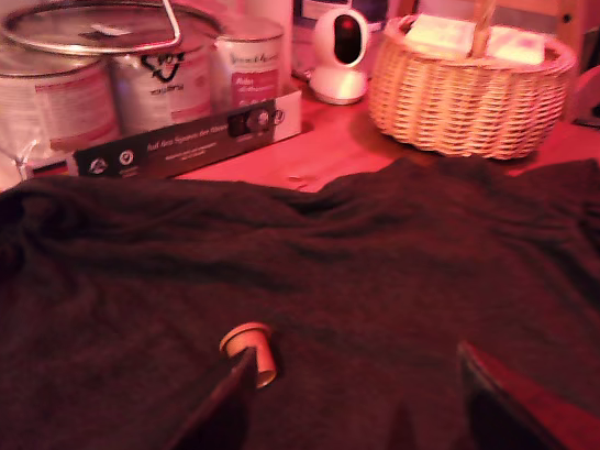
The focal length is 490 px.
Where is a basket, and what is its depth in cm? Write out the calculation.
Pixel: (478, 105)
Opposite edges: (383, 44), (565, 95)
Size in the image = √((565 − 383)² + (95 − 44)²) = 189 px
Actual size ≈ 20.7 cm
Depth = focal length × actual size / size in the image = 490 × 20.7 / 189 = 53.7 cm
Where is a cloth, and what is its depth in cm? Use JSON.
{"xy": [117, 283], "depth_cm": 35.2}
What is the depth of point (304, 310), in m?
0.341
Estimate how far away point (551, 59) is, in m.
0.554
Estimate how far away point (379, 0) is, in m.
0.729
